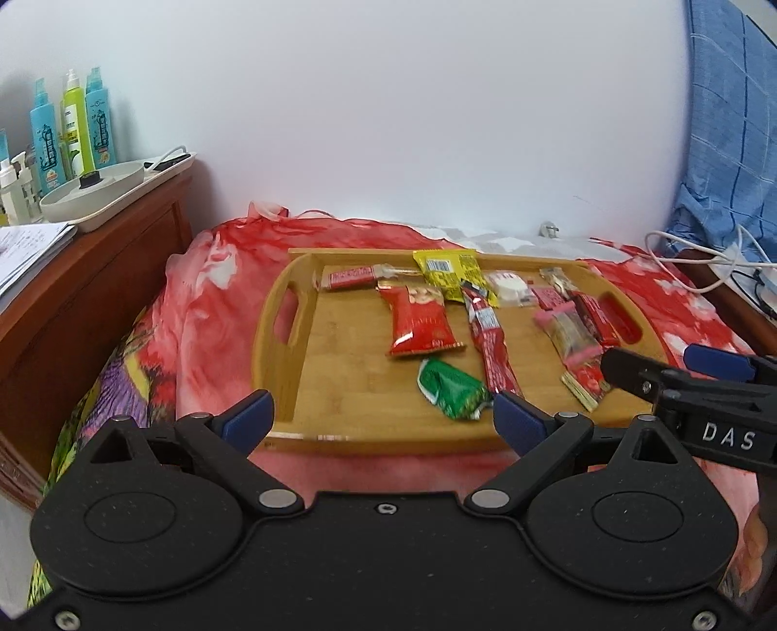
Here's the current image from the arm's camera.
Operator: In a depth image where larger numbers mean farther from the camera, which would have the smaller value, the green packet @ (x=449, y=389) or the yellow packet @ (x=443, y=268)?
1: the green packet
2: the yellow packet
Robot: 1
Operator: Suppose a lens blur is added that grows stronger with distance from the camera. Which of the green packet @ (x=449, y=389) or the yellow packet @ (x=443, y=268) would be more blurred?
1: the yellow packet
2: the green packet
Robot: 1
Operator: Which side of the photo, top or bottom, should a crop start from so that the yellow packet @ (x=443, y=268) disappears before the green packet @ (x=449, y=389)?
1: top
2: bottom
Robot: 1
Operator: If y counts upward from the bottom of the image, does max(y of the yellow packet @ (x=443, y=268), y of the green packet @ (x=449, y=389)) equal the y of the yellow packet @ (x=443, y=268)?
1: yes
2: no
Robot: 1
